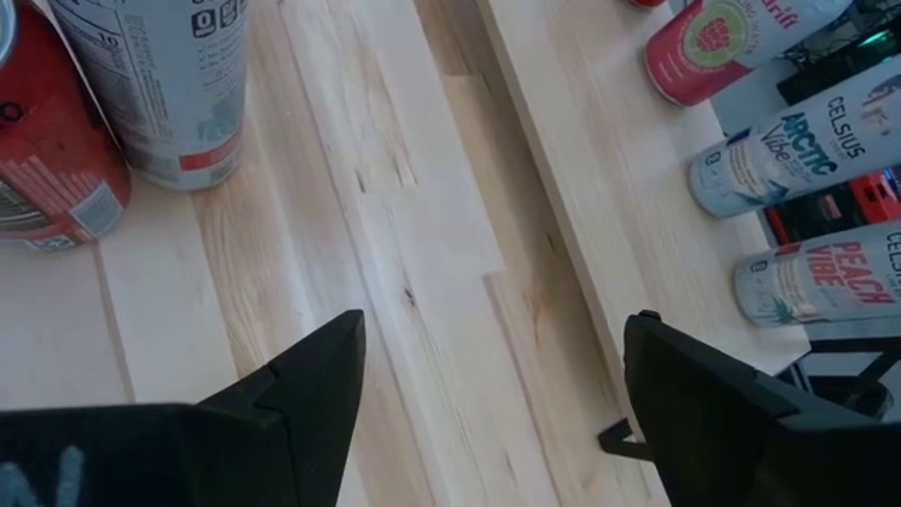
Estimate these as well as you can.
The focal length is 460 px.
### If a vertical line swept across the image from left to right, which would it hit last: the red can at <64, 173> or the tall white can at <821, 280>?
the tall white can

### Would the red can at <64, 173> have to shift right in the image to move horizontally toward the tall white can at <821, 280>?
yes

### Judging sizes from this photo as if everything were the same distance away, would you underestimate or overestimate the size of the tall white can at <821, 280> relative to the red can at <64, 173>?
underestimate

